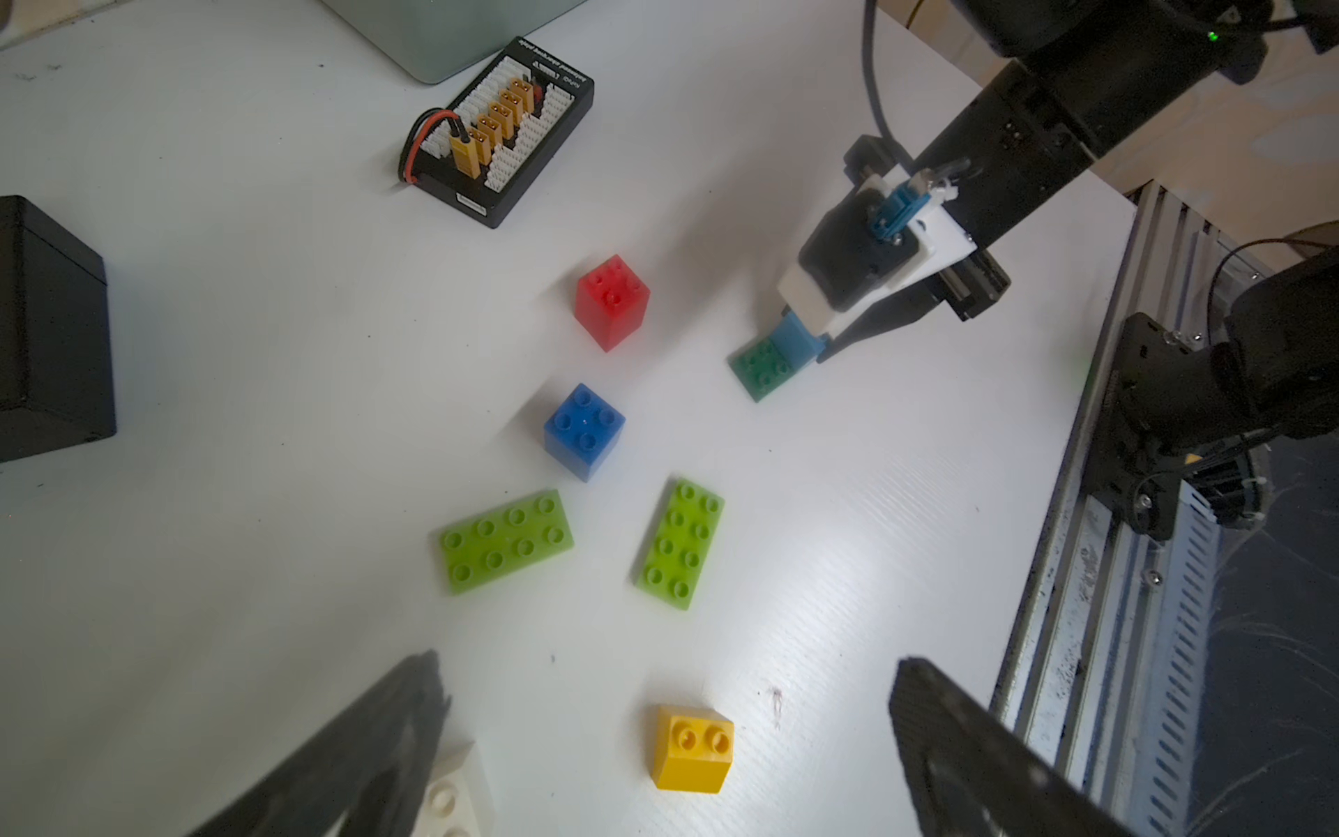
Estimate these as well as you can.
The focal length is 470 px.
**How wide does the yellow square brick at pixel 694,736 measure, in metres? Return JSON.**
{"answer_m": 0.035}

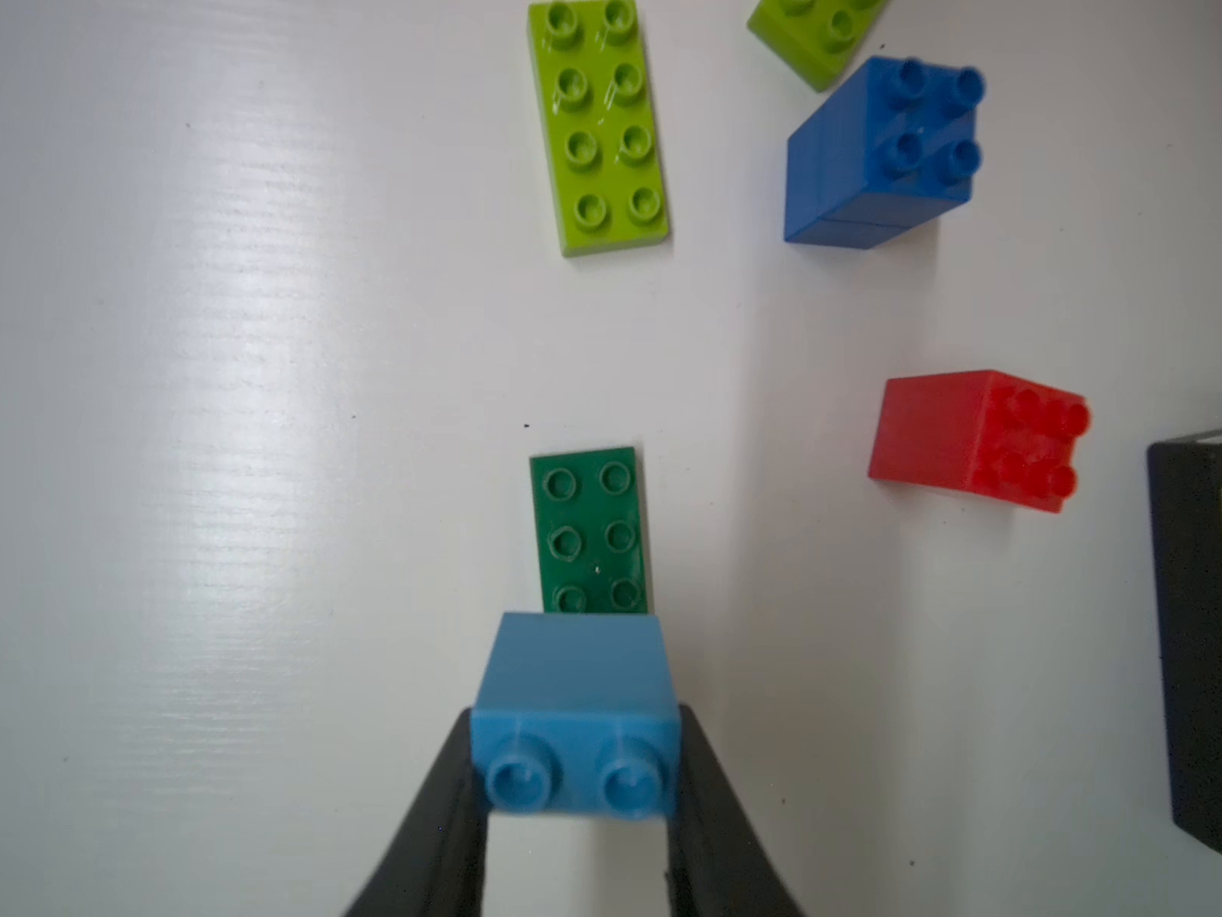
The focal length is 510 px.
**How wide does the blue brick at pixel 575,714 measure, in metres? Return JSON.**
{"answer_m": 0.031}

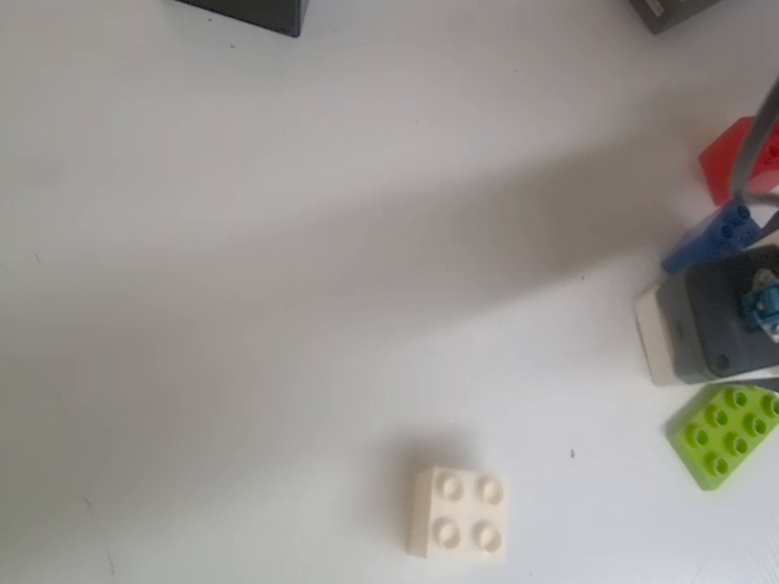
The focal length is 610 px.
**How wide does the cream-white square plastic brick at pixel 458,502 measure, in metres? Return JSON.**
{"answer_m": 0.035}

